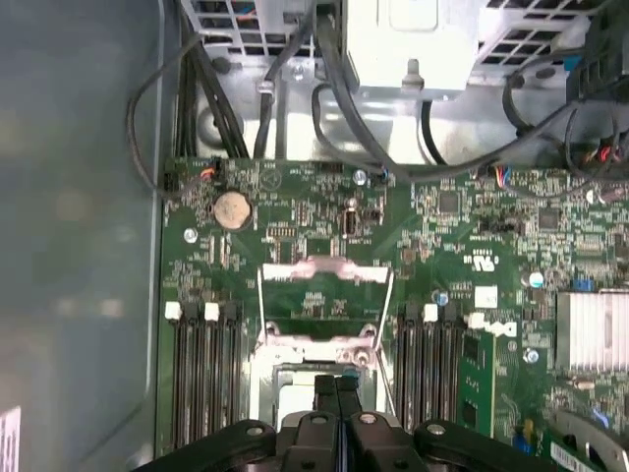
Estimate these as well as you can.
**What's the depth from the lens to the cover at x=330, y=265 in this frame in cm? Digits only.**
21.7

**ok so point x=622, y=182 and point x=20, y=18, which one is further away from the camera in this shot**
point x=622, y=182

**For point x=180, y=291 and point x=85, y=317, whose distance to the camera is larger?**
point x=180, y=291

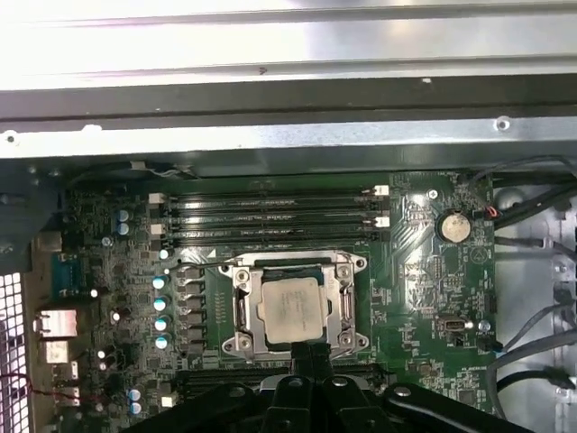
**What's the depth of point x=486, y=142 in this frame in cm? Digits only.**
10.2

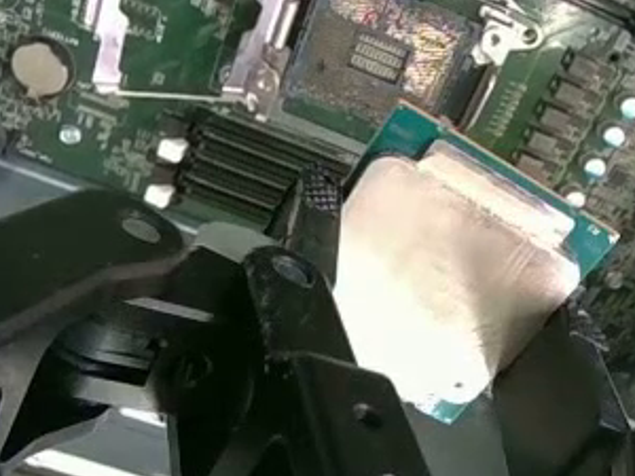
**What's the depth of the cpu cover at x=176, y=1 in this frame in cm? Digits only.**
31.0

